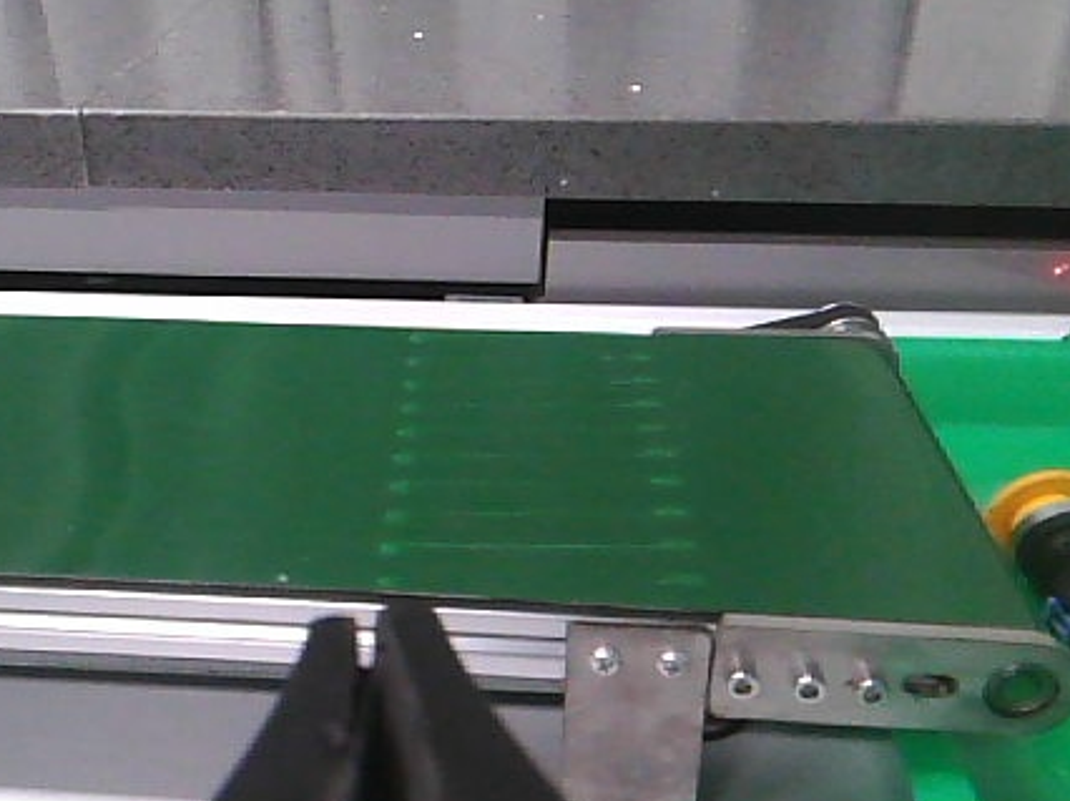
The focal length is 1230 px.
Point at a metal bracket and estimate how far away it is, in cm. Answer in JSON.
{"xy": [634, 674], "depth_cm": 29.6}
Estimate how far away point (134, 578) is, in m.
0.307
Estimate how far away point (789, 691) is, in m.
0.289
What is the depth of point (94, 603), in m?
0.306
